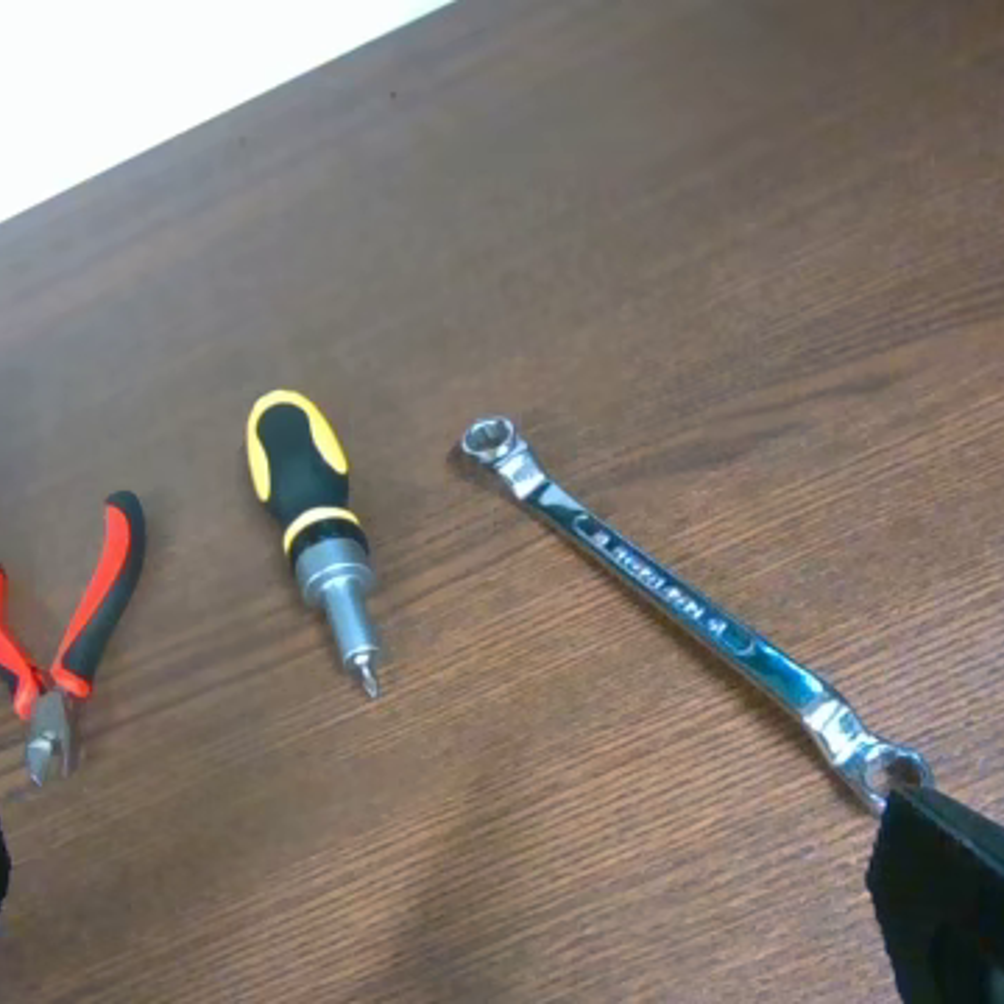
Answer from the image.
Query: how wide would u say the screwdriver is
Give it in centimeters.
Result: The real-world width of the screwdriver is close to 2.3 centimetres.
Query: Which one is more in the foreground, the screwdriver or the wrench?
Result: From the camera's viewpoint, the closer of the screwdriver and the wrench is the wrench.
